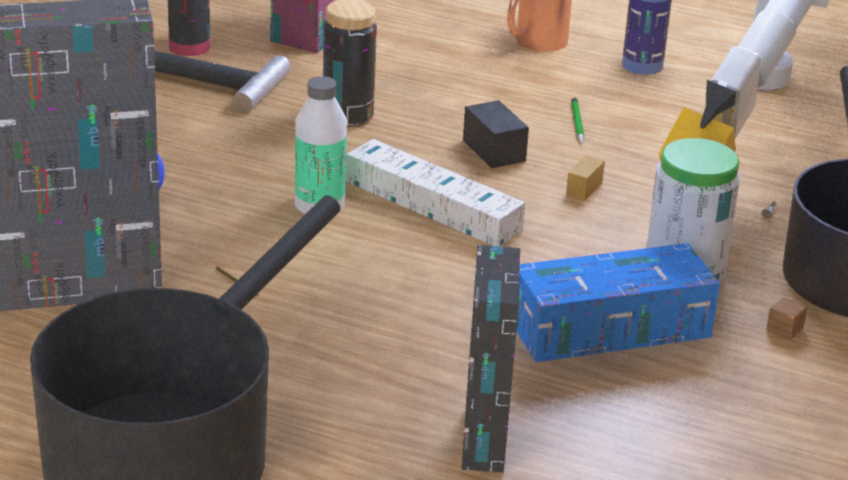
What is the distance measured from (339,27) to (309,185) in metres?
0.223

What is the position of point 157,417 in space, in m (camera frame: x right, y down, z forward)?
(-0.240, 0.160, 1.661)

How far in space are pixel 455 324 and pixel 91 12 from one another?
1.521ft

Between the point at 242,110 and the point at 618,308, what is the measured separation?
2.010 ft

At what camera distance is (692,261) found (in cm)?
181.4

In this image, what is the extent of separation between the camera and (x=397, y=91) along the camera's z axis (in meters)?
2.240

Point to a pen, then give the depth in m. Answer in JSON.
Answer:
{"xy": [577, 119], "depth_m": 2.181}

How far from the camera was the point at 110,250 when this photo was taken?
5.880 ft

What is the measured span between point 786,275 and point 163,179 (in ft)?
2.186

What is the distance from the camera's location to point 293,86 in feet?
7.343

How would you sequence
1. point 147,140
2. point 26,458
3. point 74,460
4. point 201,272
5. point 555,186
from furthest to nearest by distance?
1. point 555,186
2. point 201,272
3. point 147,140
4. point 26,458
5. point 74,460

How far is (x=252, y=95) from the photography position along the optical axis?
2.165m

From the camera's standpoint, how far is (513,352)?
1554mm

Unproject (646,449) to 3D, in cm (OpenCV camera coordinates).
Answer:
(20.1, 18.9, 166.1)

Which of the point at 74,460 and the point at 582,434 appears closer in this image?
the point at 74,460

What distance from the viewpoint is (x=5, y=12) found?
1.677 metres

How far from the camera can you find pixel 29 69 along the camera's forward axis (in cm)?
167.3

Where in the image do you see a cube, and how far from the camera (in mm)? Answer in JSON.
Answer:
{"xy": [786, 318], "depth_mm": 1811}

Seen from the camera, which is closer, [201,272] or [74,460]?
[74,460]
